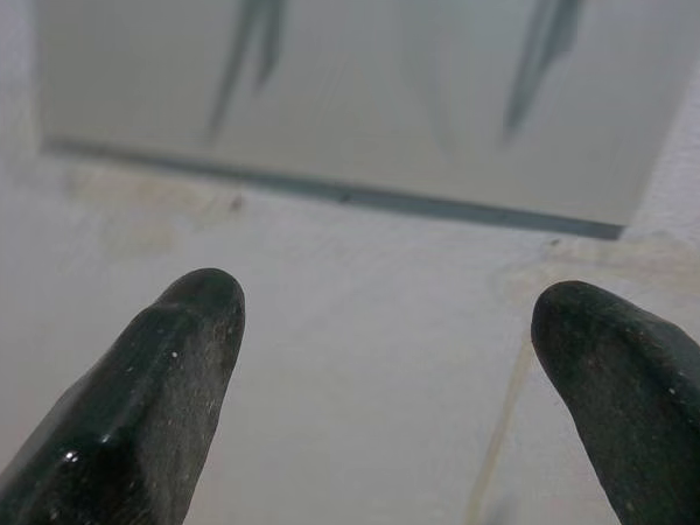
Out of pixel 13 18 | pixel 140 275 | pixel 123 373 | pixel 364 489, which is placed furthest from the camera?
pixel 364 489

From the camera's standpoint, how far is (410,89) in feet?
0.686

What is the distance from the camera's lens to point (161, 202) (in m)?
0.227

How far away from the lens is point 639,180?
0.232 m

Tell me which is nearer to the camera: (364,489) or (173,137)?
(173,137)

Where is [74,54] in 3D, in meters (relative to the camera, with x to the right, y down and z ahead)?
(-0.117, -0.088, 0.199)

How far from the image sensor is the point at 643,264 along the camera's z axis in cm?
25.2

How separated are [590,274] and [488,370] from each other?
0.258ft

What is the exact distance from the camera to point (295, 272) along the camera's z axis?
0.804 ft

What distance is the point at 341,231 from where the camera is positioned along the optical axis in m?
0.237

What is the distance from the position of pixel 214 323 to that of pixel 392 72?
0.162 metres

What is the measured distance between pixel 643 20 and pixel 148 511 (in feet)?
0.823

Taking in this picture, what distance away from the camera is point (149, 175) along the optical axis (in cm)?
22.1

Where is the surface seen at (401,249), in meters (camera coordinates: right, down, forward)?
(0.027, -0.007, 0.242)

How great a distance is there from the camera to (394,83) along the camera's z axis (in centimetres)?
20.8

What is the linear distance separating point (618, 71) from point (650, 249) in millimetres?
97

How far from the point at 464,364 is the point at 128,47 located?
23.2 cm

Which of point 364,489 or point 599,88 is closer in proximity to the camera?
point 599,88

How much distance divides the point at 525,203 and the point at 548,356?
0.154 metres

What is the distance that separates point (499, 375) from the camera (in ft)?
0.911

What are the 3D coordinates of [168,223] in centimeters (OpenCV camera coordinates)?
(-8.9, -1.9, 23.1)

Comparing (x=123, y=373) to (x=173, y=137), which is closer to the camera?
(x=123, y=373)

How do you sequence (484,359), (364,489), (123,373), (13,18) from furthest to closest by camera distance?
(364,489)
(484,359)
(13,18)
(123,373)
